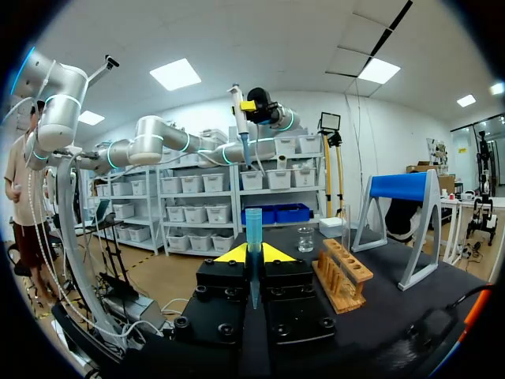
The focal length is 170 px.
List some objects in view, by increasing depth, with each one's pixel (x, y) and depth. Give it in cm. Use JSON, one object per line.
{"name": "wooden test tube rack", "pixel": [342, 277], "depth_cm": 31.2}
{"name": "blue plastic bin", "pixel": [290, 212], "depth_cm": 196.6}
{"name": "white storage bin", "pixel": [278, 179], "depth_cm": 197.5}
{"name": "blue plastic bin", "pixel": [268, 213], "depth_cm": 199.8}
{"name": "white storage bin", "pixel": [304, 177], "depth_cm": 200.6}
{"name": "white storage bin", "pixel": [310, 144], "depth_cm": 200.9}
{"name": "white storage bin", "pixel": [283, 145], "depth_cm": 207.9}
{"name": "white storage bin", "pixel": [218, 213], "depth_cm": 208.5}
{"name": "white storage bin", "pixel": [251, 180], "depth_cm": 209.6}
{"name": "white storage bin", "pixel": [176, 243], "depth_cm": 210.3}
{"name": "white storage bin", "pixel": [221, 244], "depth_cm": 211.9}
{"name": "white storage bin", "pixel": [192, 214], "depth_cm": 213.0}
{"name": "white storage bin", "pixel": [213, 182], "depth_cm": 213.7}
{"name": "white storage bin", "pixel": [198, 243], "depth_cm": 214.2}
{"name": "white storage bin", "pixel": [192, 184], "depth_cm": 217.8}
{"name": "white storage bin", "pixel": [170, 185], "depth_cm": 218.0}
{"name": "white storage bin", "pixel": [118, 189], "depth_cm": 221.7}
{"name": "white storage bin", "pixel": [174, 213], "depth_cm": 221.9}
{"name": "white storage bin", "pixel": [140, 234], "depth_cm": 232.0}
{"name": "white storage bin", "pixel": [125, 211], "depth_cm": 232.7}

